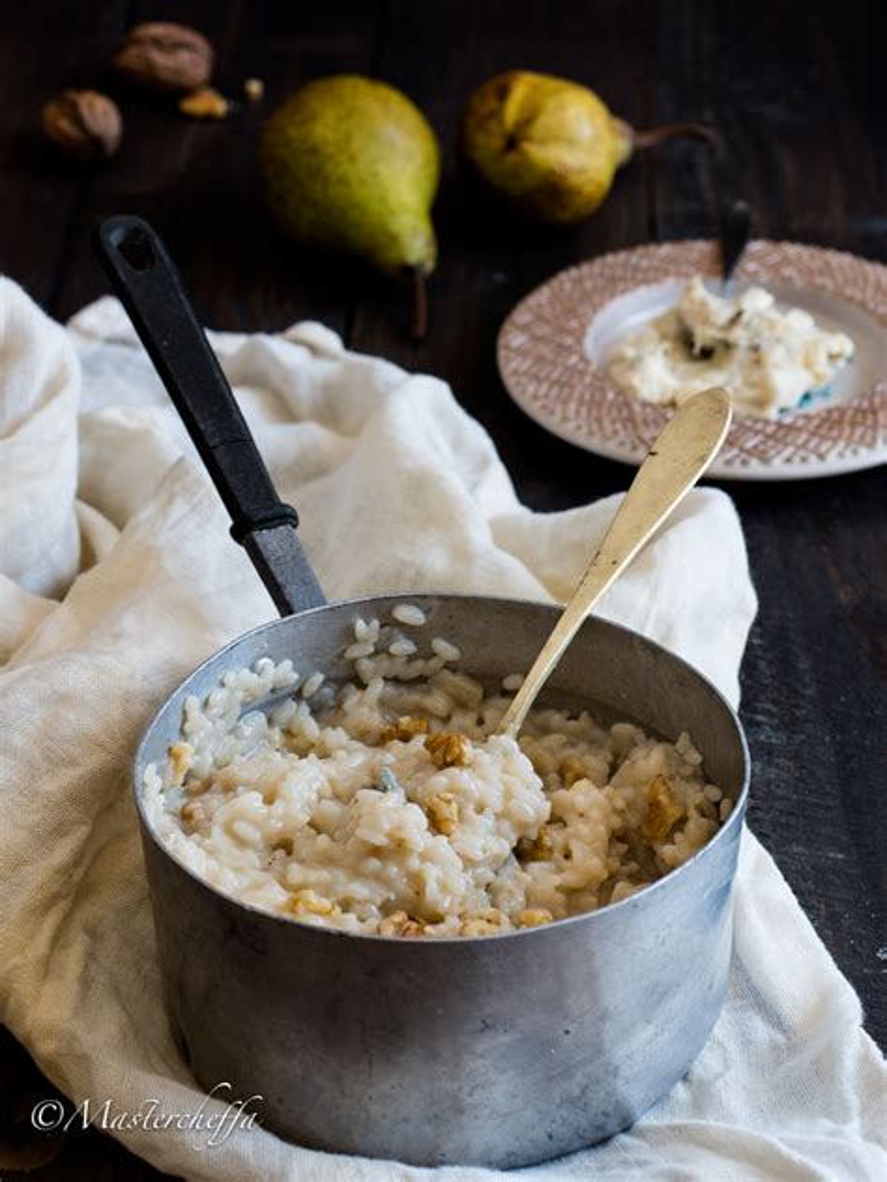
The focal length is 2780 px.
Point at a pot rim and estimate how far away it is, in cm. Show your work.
Pixel: (442, 939)
Endpoints: (133, 788), (745, 782)
Size in the image = √((745 - 133)² + (788 - 782)²) = 612 px
Actual size ≈ 15.0 cm
Depth = focal length × actual size / size in the image = 2780 × 15.0 / 612 = 68.1 cm
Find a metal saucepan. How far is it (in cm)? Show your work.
Pixel: (390, 995)
Endpoints: (128, 217), (554, 1153)
Size in the image = √((554 - 128)² + (1153 - 217)²) = 1028 px
Actual size ≈ 24.8 cm
Depth = focal length × actual size / size in the image = 2780 × 24.8 / 1028 = 67.1 cm
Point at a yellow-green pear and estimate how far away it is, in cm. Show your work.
Pixel: (354, 172)
Endpoints: (296, 92), (427, 273)
Size in the image = √((427 - 296)² + (273 - 92)²) = 223 px
Actual size ≈ 9.0 cm
Depth = focal length × actual size / size in the image = 2780 × 9.0 / 223 = 112.2 cm
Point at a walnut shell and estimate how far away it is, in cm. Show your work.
Pixel: (165, 57)
Endpoints: (116, 53), (212, 62)
Size in the image = √((212 - 116)² + (62 - 53)²) = 96 px
Actual size ≈ 4.5 cm
Depth = focal length × actual size / size in the image = 2780 × 4.5 / 96 = 130.3 cm
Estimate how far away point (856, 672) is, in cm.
88.1
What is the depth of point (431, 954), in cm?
63.9
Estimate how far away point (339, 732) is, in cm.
76.6
